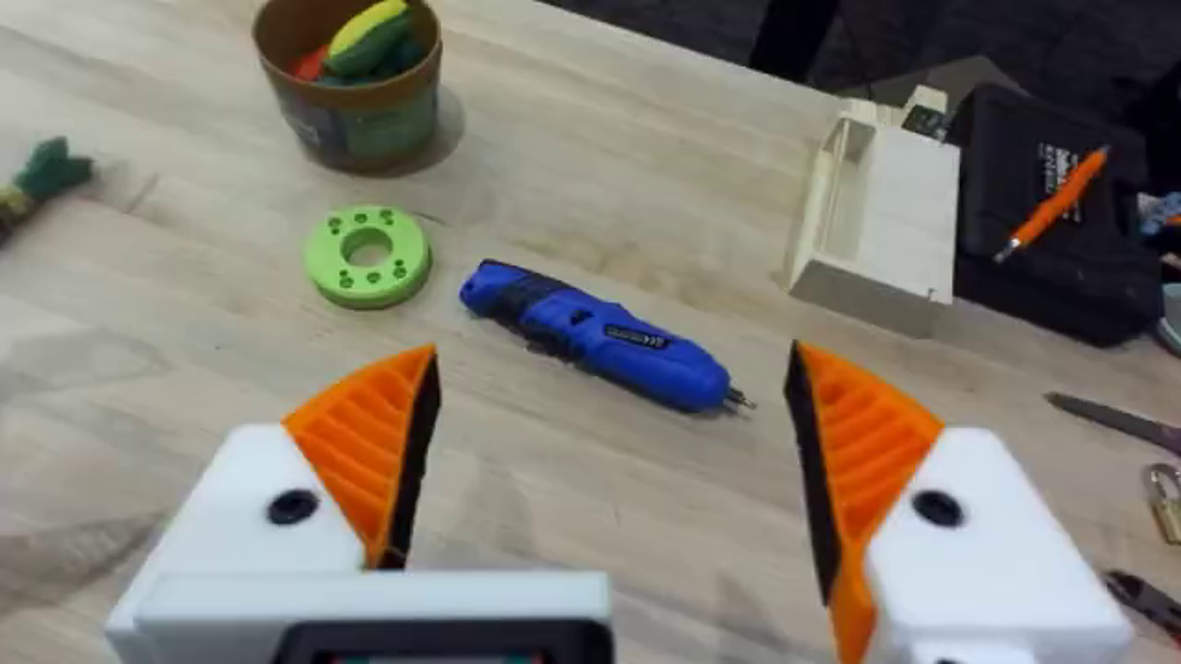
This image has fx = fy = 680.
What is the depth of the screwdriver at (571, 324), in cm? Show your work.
Physical size ≈ 22.2 cm
Opposite edges: (466, 278), (745, 401)
Apparent size = √((745 − 466)² + (401 − 278)²) = 305 px
Distance from the camera = focal length × physical size / apparent size = 680 × 22.2 / 305 = 49.5 cm
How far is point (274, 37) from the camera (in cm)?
53.3
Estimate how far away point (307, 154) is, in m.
0.575
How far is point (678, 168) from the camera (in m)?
0.621
